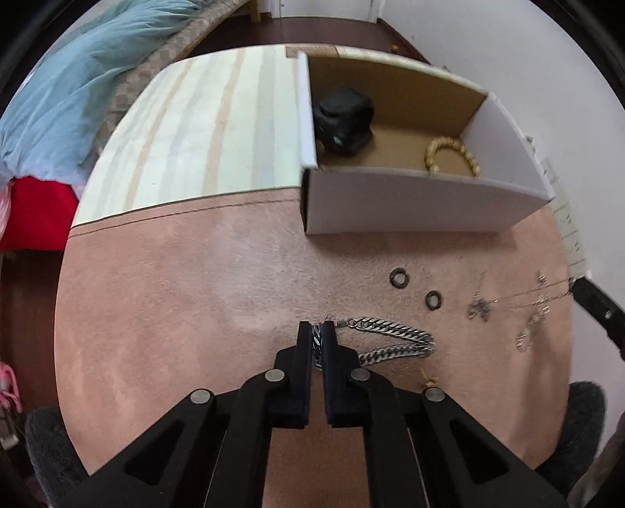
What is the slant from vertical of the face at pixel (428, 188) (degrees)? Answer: 2
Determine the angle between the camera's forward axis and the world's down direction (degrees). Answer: 19
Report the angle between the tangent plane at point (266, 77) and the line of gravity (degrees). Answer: 90
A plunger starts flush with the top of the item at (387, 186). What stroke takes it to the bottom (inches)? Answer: 2.7
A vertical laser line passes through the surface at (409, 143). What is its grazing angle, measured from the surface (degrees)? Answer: 89
